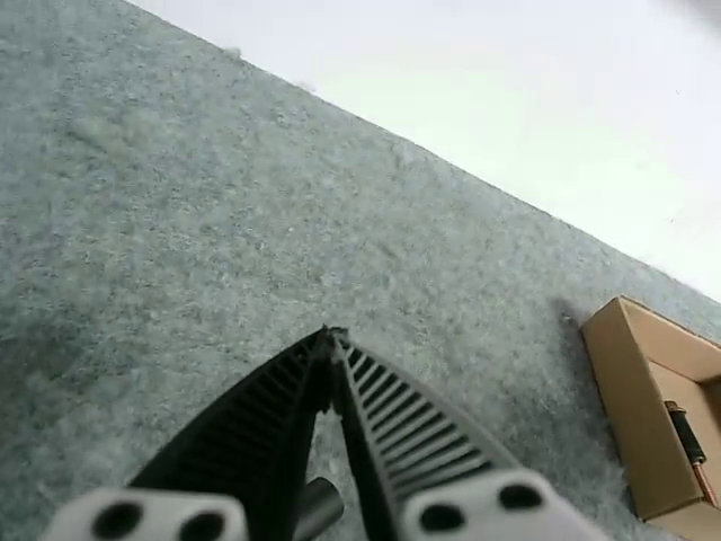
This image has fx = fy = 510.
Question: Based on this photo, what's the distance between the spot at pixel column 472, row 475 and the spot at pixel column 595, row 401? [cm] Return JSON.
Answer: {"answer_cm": 30.7}

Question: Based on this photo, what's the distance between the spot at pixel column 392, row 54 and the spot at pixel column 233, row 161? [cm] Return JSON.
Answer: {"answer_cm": 18.1}

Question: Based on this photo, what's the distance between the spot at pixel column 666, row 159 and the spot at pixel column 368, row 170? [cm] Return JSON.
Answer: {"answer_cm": 30.2}

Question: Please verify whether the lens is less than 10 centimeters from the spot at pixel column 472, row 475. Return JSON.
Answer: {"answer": true}

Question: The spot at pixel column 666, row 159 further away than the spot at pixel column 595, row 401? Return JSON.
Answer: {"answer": true}

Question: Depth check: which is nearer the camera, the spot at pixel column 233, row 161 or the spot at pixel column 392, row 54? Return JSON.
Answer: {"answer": "spot at pixel column 233, row 161"}

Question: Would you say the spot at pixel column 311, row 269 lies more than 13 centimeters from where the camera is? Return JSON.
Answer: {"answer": true}

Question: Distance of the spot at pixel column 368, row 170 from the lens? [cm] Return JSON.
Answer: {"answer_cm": 40.3}

